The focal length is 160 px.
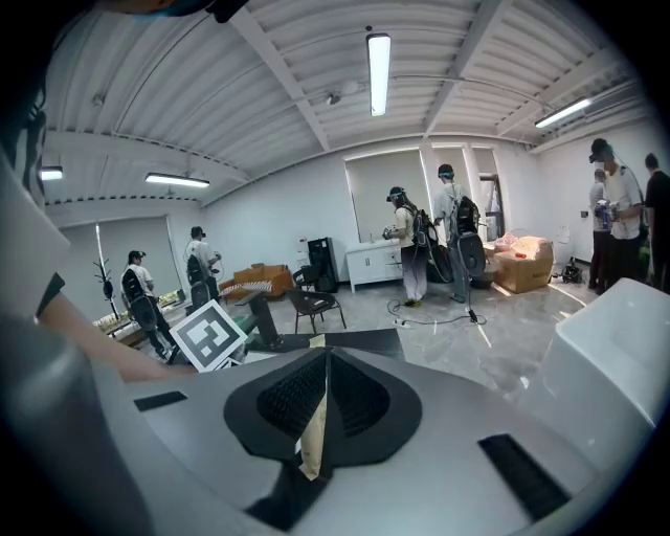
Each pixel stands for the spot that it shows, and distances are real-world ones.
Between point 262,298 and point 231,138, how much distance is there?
2666 millimetres

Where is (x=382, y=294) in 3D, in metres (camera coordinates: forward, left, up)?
(2.380, -0.781, -0.406)

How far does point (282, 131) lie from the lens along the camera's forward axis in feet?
6.244

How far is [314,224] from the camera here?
120.41 inches

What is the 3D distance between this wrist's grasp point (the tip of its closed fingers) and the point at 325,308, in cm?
144.2

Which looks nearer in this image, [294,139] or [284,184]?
[294,139]

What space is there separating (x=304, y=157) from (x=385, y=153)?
156.3cm

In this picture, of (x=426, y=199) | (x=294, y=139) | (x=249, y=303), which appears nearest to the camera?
(x=249, y=303)

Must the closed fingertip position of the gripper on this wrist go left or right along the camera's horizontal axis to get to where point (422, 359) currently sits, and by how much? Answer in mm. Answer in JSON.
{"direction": "right", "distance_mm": 737}

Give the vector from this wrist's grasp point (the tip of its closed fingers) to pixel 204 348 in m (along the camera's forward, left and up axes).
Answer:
(0.025, 0.129, -0.032)

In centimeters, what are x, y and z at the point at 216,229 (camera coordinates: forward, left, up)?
(346.9, 297.6, 99.8)

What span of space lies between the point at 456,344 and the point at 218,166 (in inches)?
159.85

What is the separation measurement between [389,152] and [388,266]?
7.259 ft

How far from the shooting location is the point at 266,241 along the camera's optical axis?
3.310m

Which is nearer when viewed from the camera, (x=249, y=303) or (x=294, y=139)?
(x=249, y=303)

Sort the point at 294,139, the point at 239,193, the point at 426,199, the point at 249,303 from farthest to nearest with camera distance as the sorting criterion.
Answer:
the point at 239,193 → the point at 426,199 → the point at 294,139 → the point at 249,303

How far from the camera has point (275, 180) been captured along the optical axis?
297.6cm

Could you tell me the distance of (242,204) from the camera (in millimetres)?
3215

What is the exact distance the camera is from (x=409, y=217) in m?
1.604

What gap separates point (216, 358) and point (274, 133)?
2899 mm

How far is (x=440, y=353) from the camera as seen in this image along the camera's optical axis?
1074 mm

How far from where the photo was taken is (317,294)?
4.744 feet

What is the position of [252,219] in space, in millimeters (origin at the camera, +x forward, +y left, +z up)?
(3247, 1781, 1107)

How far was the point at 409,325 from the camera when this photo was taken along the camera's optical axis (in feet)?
5.061

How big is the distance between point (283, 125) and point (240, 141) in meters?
0.719

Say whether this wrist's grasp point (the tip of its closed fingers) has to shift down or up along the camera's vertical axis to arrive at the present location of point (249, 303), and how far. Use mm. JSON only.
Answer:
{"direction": "down", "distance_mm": 46}

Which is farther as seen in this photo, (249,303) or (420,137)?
(420,137)
